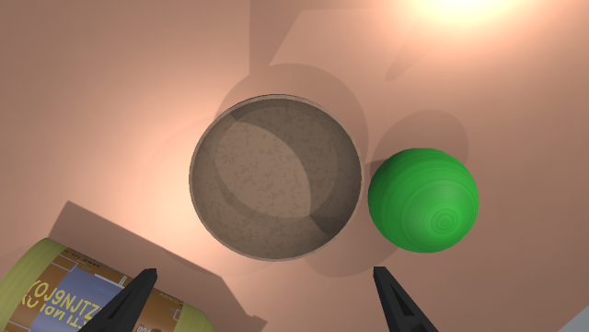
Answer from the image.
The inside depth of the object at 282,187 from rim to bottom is 3.2 cm.
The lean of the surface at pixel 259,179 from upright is 90 deg.
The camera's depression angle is 73 deg.
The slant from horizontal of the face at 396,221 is 48 deg.
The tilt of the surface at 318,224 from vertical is 21 deg.
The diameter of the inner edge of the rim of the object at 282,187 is 10.3 cm.
